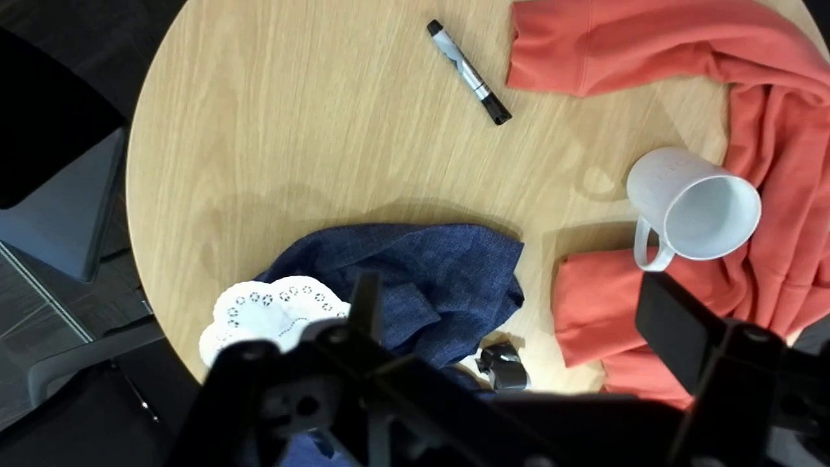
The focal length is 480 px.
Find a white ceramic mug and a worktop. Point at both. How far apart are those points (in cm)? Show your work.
White ceramic mug: at (694, 207), depth: about 52.2 cm
Worktop: at (292, 130), depth: about 56.1 cm
Difference in the image plane: about 46.1 cm
Depth difference = 56.1 - 52.2 = 3.9 cm
Straight-line distance = sqrt(difference in the image plane^2 + depth difference^2) = sqrt(46.1^2 + 3.9^2) = 46.3 cm
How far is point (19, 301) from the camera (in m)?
1.70
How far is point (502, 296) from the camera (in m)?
0.61
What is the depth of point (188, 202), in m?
0.60
